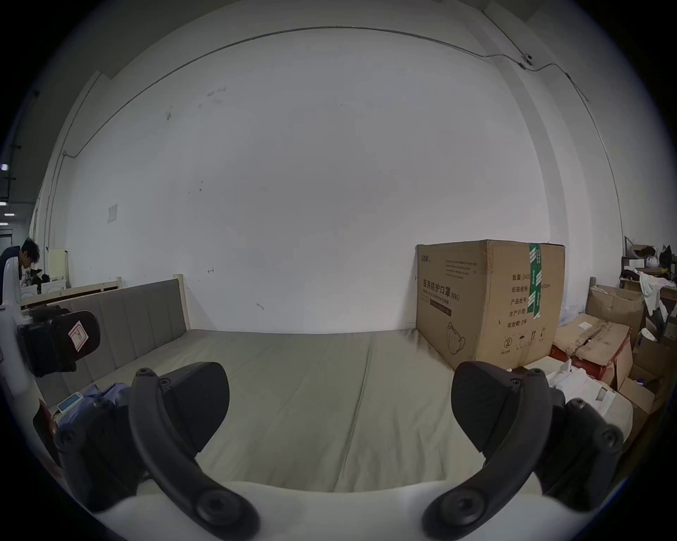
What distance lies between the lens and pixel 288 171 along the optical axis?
105.2 cm

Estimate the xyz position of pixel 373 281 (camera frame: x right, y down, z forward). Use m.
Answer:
(0.196, 0.062, 1.112)

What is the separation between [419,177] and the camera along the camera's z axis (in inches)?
41.22

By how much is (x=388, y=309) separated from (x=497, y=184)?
1.166 m

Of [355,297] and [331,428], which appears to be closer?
[331,428]

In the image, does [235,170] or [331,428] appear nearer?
[331,428]

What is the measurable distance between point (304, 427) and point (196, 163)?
1595 millimetres

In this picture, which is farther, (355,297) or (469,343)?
(355,297)

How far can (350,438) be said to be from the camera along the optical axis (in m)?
0.384

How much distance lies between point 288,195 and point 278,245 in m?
0.291

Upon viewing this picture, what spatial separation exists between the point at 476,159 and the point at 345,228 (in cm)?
104.6

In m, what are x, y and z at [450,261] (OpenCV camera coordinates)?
(0.455, -0.038, 0.731)

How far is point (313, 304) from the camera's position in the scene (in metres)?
1.121

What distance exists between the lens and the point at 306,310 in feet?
3.688

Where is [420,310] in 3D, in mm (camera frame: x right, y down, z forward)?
(466, 226, 1058)

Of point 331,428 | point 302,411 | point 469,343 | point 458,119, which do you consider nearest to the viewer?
point 331,428

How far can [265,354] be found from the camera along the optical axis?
0.852 meters

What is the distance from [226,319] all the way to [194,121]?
5.034 ft

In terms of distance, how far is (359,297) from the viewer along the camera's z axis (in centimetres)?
112.0

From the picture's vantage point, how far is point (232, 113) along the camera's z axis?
1.001m

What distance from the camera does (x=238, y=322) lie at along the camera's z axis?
1130 millimetres

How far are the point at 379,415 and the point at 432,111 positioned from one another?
167.7 cm

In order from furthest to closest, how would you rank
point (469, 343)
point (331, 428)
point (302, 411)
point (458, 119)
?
point (458, 119) > point (469, 343) > point (302, 411) > point (331, 428)
